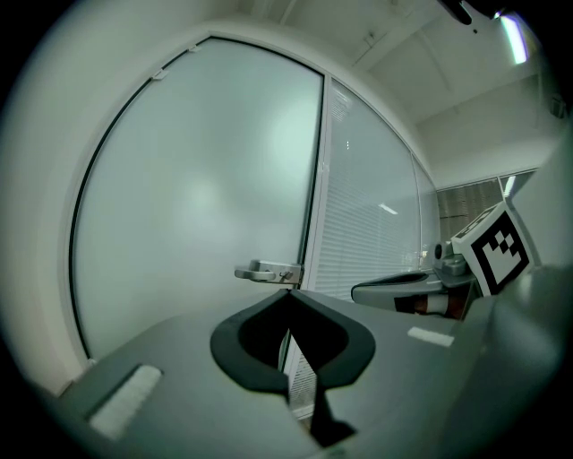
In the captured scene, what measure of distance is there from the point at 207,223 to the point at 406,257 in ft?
3.885

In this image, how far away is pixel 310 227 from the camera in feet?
1.464

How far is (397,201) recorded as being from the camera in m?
0.744

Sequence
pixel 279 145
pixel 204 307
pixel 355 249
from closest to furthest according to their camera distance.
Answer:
pixel 204 307
pixel 279 145
pixel 355 249

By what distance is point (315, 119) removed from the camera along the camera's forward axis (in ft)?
1.693

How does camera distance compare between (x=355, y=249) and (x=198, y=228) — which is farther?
(x=355, y=249)

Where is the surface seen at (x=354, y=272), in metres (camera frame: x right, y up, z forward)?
(0.293, -0.187, 0.533)

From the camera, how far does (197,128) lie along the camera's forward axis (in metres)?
0.330

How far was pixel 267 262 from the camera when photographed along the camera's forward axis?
387 millimetres

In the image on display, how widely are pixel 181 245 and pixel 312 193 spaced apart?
17.47 inches

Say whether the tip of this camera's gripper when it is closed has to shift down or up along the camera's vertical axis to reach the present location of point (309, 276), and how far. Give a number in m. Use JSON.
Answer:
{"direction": "down", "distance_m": 0.106}

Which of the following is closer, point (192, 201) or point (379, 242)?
point (192, 201)

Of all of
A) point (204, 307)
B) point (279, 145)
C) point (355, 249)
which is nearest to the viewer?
point (204, 307)

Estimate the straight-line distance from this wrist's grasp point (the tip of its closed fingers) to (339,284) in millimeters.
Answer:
468

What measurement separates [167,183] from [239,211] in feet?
0.746

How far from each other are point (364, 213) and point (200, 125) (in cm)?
74.3

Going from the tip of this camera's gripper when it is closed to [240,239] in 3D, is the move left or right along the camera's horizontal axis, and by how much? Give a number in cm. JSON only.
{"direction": "left", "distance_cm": 14.1}

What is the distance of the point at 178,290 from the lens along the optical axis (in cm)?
29.3

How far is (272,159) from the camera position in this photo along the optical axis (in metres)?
0.424

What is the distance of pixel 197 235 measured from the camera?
32.6 centimetres

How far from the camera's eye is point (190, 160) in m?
0.323

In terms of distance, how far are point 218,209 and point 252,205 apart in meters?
0.101

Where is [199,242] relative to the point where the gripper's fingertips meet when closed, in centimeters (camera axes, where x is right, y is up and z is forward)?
(-24.6, 1.6, 21.7)

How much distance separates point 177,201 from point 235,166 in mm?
194

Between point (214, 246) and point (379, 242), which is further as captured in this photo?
point (379, 242)

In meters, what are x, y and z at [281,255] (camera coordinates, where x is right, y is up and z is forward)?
(-0.018, -0.082, 0.416)

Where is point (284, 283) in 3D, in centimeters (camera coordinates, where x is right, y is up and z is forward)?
(-0.9, -17.2, 40.4)
